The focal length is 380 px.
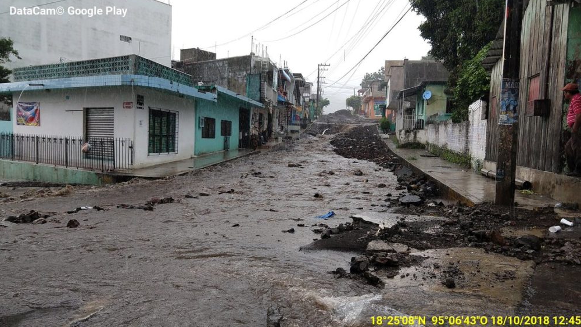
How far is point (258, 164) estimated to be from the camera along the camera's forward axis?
16.8 m

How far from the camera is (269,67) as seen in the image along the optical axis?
2942cm

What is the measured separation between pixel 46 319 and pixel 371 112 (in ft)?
227

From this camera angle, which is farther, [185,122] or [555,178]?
[185,122]

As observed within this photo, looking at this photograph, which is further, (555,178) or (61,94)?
(61,94)

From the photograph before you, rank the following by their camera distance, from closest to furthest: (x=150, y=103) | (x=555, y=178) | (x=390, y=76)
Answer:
(x=555, y=178) → (x=150, y=103) → (x=390, y=76)

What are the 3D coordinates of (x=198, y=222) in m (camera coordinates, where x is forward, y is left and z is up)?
(6.82, 1.63, -1.04)

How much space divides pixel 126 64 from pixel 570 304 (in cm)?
1328

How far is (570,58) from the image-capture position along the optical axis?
6.63 metres

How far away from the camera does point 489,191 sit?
773 cm

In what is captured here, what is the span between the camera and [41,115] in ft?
51.2

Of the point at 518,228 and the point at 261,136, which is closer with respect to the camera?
the point at 518,228

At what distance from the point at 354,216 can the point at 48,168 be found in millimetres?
11346

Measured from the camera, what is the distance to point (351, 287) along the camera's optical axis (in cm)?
365

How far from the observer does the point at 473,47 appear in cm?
1701

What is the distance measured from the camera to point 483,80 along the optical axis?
14.3 meters

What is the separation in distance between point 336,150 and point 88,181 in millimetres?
16156

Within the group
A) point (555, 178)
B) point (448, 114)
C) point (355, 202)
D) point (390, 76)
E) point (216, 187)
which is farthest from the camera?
point (390, 76)

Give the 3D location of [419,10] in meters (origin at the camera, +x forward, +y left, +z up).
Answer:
(20.75, -7.03, 8.29)

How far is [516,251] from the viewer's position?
426 centimetres

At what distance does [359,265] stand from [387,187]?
705 cm

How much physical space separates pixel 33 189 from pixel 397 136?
77.5ft

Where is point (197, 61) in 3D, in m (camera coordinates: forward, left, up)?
(31.63, 7.58, 8.37)
